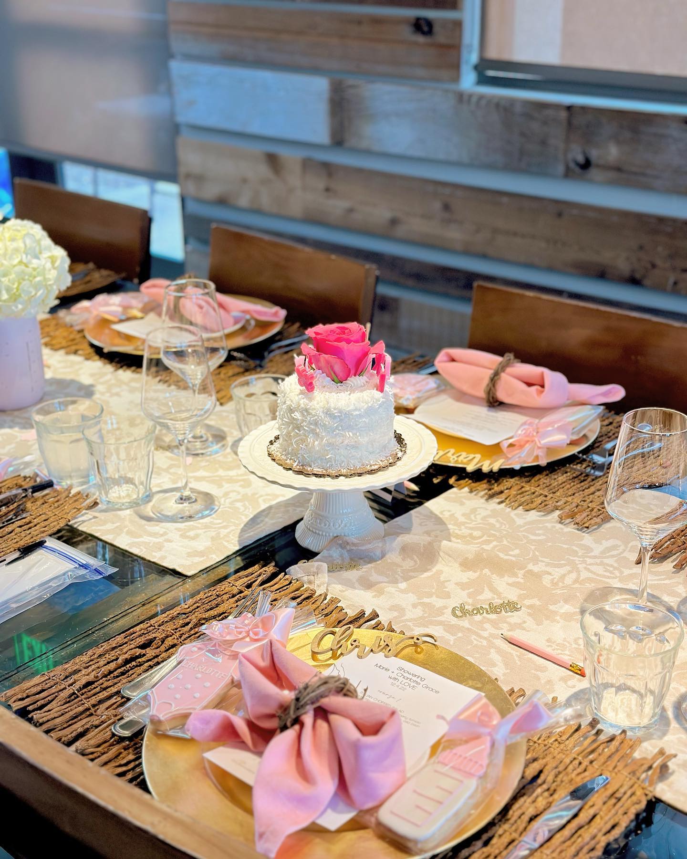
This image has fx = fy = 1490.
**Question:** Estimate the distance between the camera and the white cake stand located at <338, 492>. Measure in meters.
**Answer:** 1.52

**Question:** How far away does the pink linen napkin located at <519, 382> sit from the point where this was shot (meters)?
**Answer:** 1.79

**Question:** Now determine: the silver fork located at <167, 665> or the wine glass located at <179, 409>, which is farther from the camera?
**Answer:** wine glass

